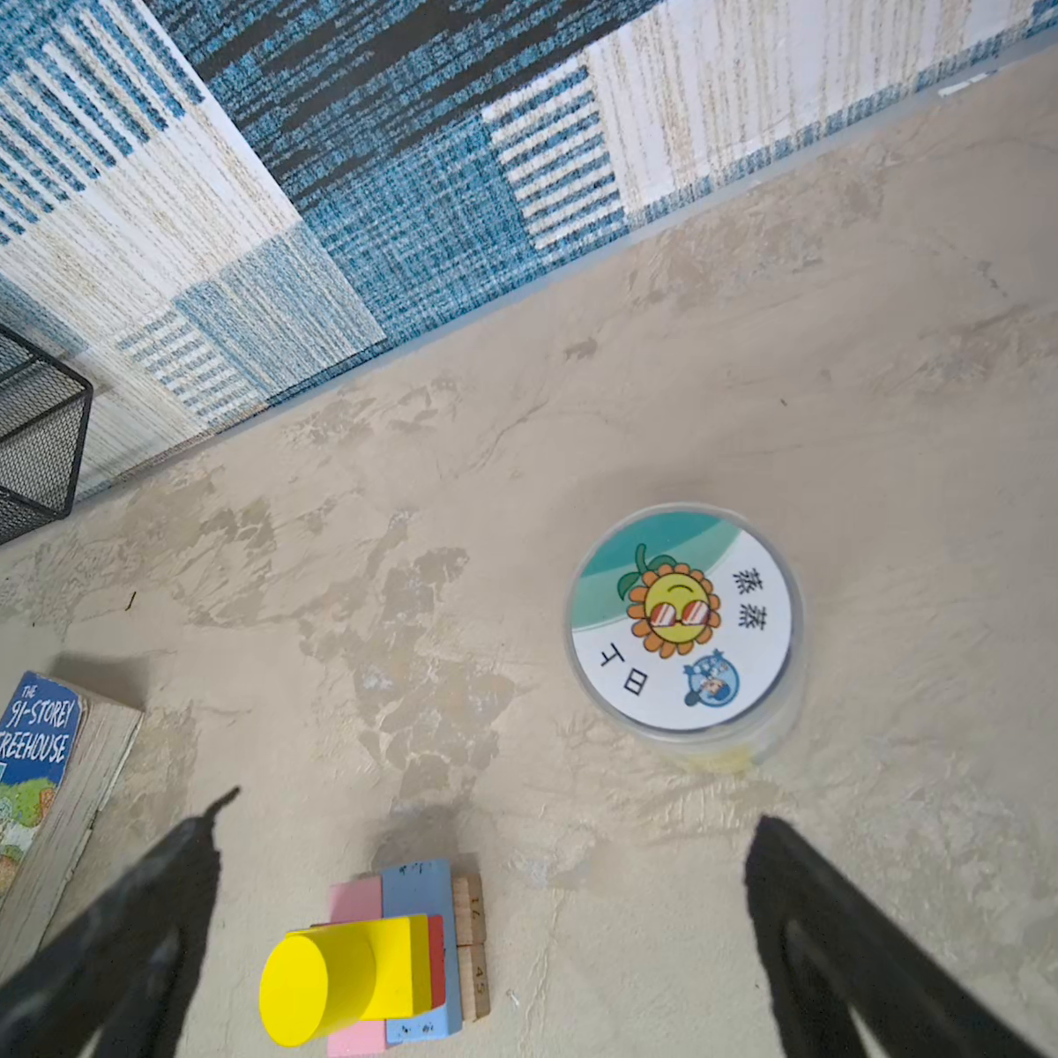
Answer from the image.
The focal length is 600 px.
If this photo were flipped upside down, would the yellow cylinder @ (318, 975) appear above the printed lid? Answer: yes
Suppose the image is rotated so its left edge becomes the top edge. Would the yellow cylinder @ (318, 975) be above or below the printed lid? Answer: above
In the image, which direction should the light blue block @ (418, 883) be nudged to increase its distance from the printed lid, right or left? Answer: left
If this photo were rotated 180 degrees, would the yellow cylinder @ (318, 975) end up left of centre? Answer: no
